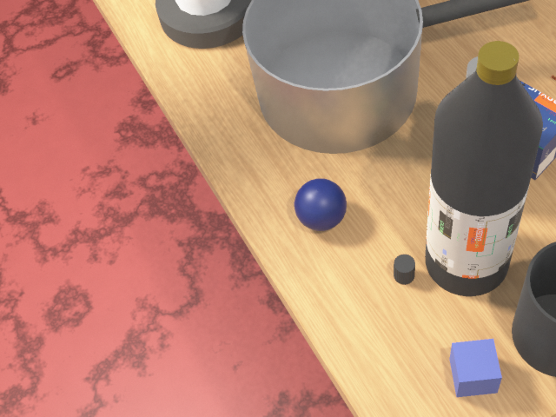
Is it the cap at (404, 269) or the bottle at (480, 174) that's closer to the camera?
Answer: The bottle
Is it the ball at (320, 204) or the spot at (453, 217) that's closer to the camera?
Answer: The spot at (453, 217)
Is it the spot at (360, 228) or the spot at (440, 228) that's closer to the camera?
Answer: The spot at (440, 228)
